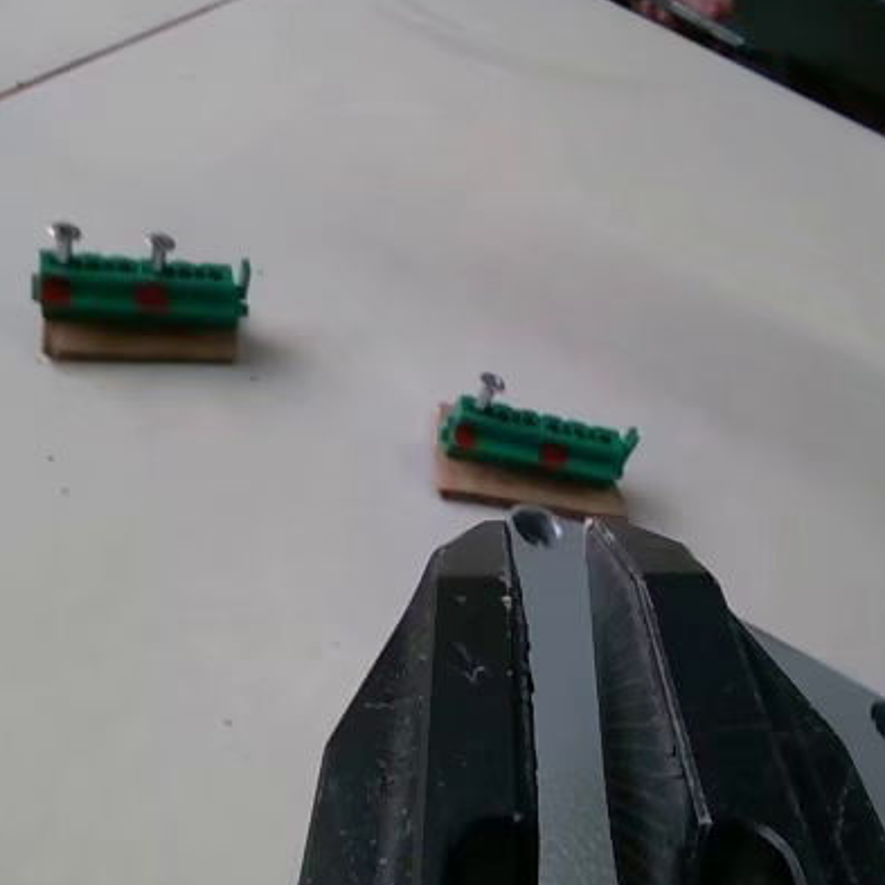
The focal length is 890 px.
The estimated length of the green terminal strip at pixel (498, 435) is 5 centimetres.
